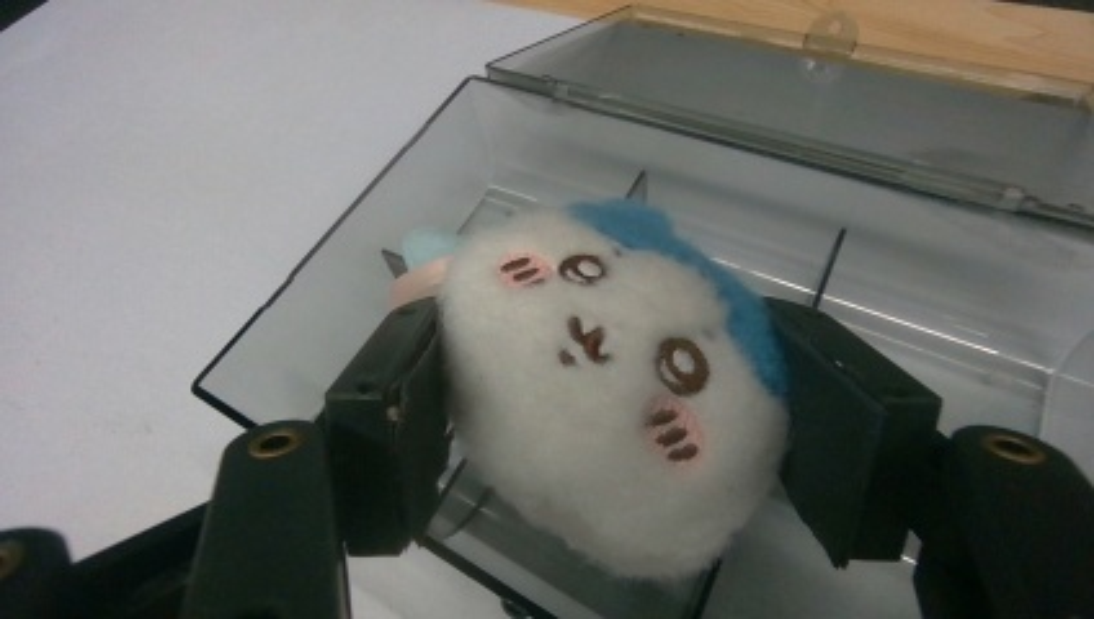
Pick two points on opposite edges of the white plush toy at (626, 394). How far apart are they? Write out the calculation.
Actual size ≈ 5.6 cm
Edge pixels: (459, 249), (755, 506)
Size in the image = √((755 - 459)² + (506 - 249)²) = 392 px
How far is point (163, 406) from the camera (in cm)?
18.3
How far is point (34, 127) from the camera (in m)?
0.284
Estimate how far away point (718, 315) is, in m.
0.076
